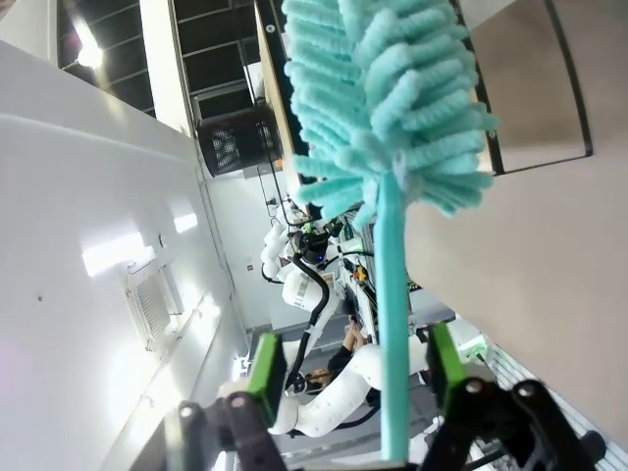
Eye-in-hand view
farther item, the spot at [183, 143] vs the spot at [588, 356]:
the spot at [183, 143]
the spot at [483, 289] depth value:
0.7 m
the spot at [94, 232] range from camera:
2.2 m
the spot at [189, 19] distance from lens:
4.9 m
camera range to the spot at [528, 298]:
0.5 m
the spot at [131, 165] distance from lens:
3.0 m
